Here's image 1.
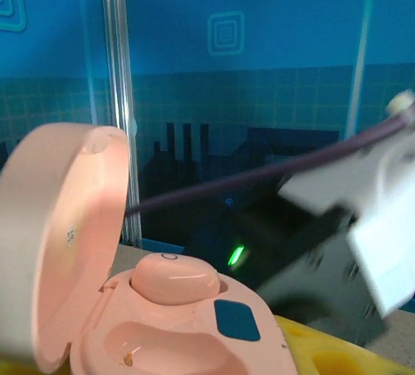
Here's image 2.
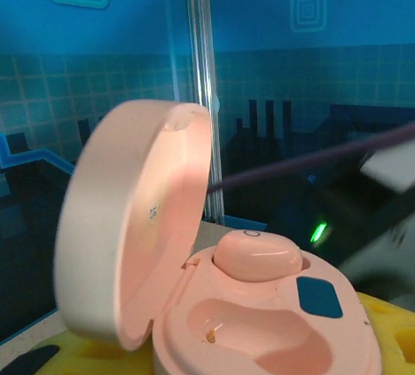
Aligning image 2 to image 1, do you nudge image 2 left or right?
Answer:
left
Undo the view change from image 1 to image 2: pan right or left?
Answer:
right
